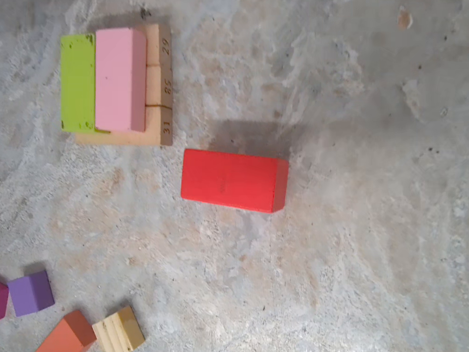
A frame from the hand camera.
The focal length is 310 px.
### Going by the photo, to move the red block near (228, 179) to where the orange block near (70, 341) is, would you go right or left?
left

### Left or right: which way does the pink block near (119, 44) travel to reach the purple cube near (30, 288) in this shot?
left

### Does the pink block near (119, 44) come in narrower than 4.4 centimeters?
yes

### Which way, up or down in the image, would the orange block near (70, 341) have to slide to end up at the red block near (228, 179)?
up

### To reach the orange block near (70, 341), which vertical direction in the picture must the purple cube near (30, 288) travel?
down

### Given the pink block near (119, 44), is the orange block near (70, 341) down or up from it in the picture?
down

